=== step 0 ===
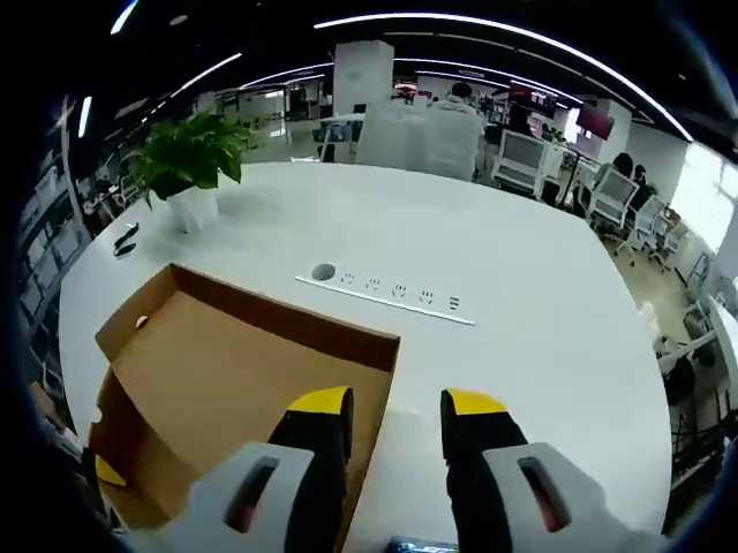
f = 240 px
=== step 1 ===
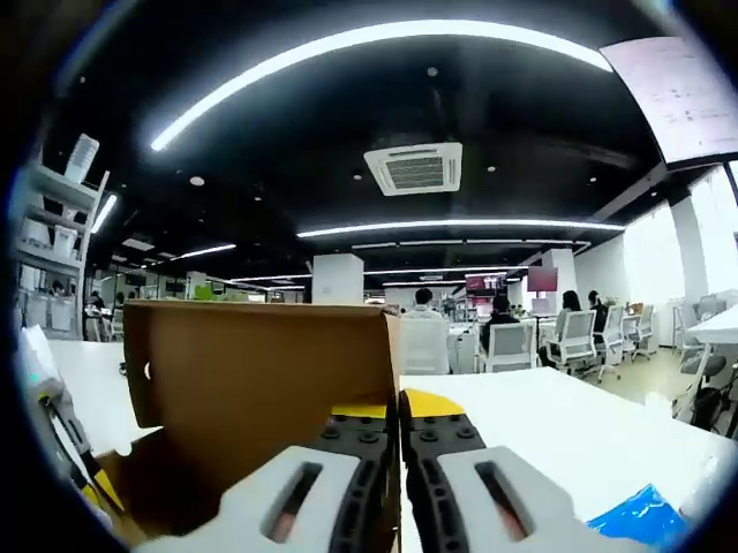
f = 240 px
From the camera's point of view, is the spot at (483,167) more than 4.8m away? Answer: No.
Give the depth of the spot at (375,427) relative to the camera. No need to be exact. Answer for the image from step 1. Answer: Approx. 0.08m.
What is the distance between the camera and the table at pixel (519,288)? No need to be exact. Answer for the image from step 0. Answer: Approx. 0.38m.
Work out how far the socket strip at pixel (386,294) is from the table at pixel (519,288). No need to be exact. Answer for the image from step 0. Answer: Approx. 0.23m.
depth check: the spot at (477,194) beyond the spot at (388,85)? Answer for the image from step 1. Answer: Yes.
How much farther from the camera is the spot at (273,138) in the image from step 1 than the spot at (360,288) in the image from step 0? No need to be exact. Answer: 1.62m.
